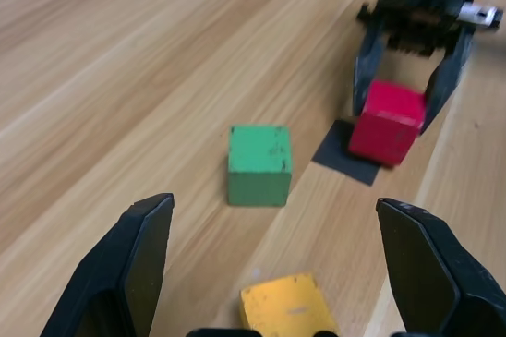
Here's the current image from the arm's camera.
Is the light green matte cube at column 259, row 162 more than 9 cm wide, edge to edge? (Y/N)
N
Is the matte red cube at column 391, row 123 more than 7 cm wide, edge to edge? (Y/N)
N
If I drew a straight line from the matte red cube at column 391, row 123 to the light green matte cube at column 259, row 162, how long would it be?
93 mm
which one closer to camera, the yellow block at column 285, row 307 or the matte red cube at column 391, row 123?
the yellow block
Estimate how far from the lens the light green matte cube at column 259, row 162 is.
220 mm
